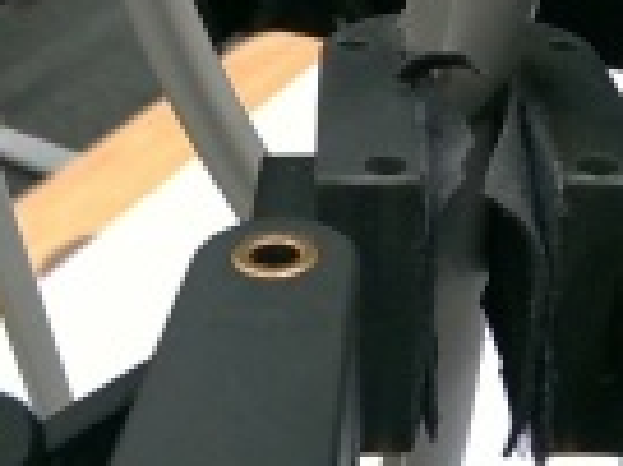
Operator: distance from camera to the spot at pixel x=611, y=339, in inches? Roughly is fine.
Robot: Roughly 3 in
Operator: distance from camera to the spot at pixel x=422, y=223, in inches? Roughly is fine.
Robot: Roughly 3 in
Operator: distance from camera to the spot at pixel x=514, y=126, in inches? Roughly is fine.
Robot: Roughly 4 in
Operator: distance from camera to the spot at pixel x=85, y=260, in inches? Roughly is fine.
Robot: Roughly 20 in
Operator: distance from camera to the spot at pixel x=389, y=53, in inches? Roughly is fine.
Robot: Roughly 4 in
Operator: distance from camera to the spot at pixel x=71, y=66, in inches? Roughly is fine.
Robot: Roughly 84 in
